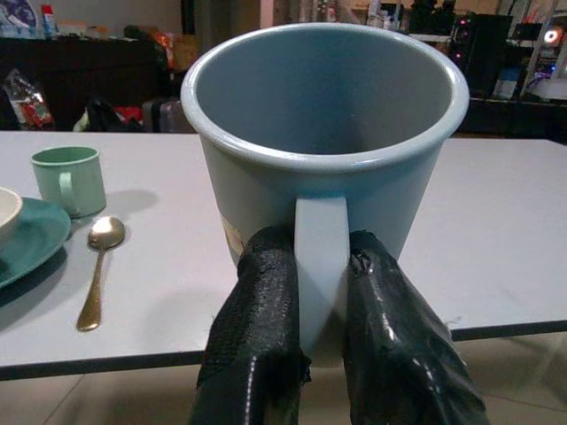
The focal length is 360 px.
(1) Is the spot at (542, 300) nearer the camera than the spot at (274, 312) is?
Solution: No
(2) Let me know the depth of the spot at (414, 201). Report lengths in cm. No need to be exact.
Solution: Its depth is about 10 centimetres.
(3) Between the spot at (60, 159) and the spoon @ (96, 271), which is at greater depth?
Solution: The spot at (60, 159) is further.
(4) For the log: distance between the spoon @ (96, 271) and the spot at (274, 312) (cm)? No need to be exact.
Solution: They're about 39 centimetres apart.
